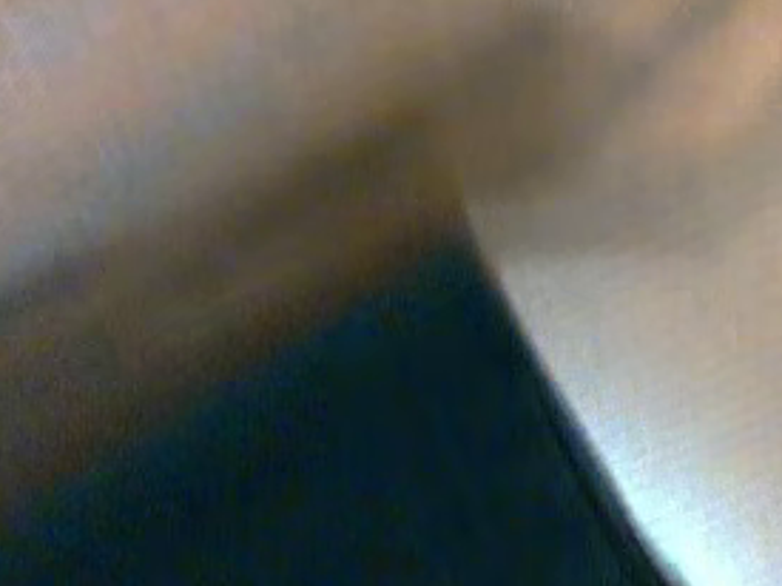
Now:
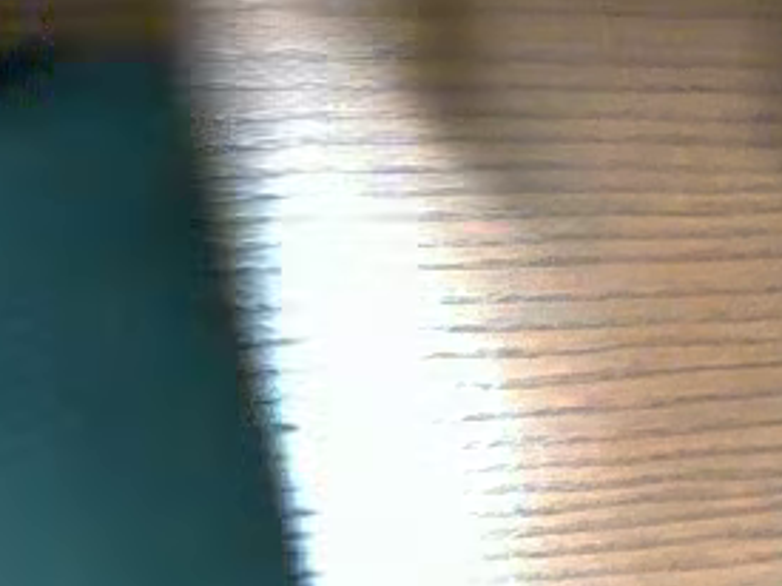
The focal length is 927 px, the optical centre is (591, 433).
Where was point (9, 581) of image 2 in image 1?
out of view
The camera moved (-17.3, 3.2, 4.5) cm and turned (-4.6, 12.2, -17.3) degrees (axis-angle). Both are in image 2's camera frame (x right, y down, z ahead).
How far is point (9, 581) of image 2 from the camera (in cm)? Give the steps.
Match in image 1: out of view, so can't triangulate
Depth ≈ 15.5 cm
